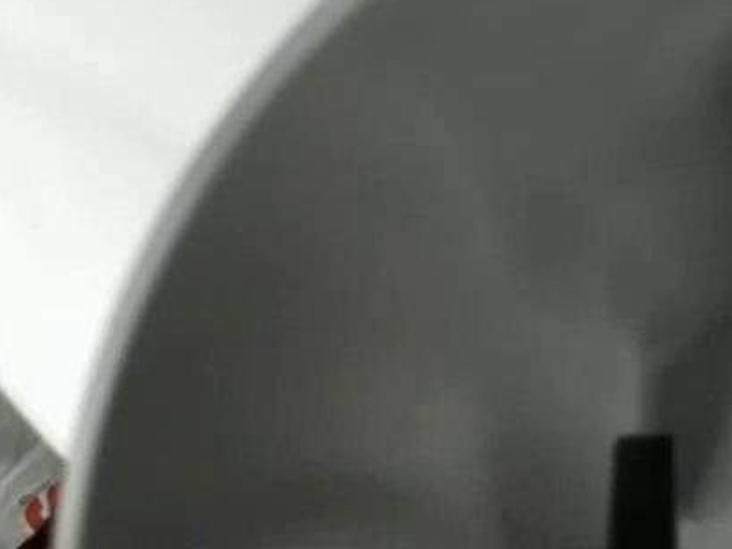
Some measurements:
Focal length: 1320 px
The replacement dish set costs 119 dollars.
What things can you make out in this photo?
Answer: large gray rounded object, white surface, pale item with red on it, black piece at the lower right
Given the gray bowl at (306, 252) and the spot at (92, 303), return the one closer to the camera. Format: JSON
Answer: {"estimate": "gray bowl at (306, 252)"}
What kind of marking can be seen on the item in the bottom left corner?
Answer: It has a bright red marking on a pale background.
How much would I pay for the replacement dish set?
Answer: 119 dollars
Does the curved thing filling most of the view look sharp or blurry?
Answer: blurry
